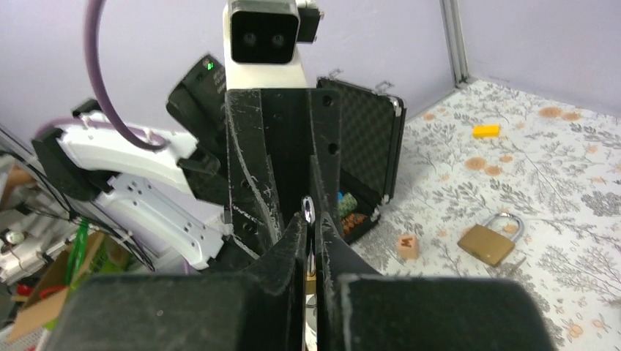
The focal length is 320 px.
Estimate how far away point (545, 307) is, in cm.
41.7
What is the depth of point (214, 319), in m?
0.032
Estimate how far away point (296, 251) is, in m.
0.094
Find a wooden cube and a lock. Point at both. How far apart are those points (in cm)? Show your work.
Wooden cube: at (408, 241), depth ≈ 54.6 cm
Lock: at (484, 243), depth ≈ 50.1 cm
Offset in the image plane ≈ 10.9 cm
Depth offset = 54.6 - 50.1 = 4.5 cm
Straight-line distance = sqrt(offset in the image plane^2 + depth offset^2) = sqrt(10.9^2 + 4.5^2) = 11.8 cm
